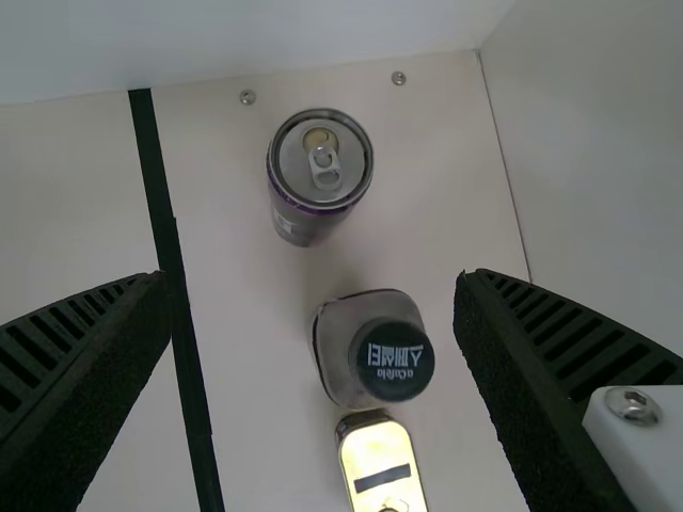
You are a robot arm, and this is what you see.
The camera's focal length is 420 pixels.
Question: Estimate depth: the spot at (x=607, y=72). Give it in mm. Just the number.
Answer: 268

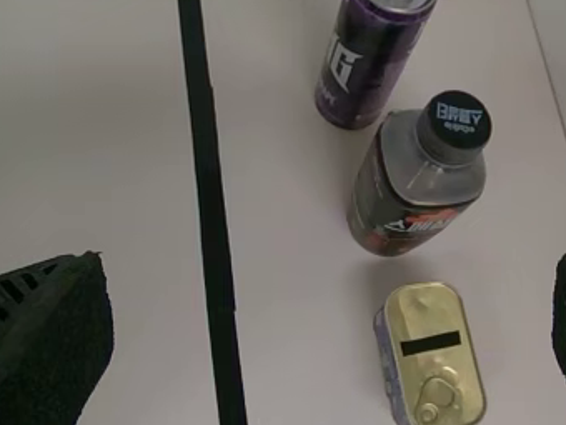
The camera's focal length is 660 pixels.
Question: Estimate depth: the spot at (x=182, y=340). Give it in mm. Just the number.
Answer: 461

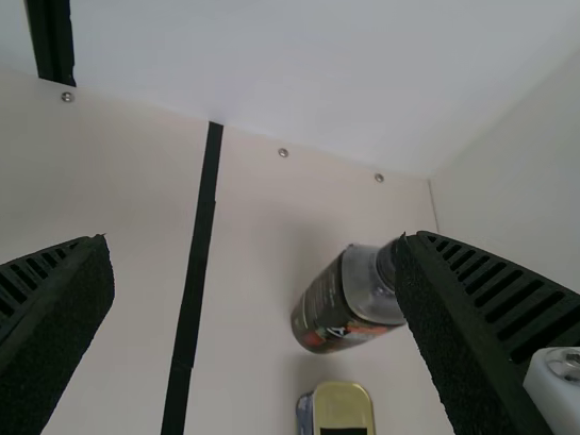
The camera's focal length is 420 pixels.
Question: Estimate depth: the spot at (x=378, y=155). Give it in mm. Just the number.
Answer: 571

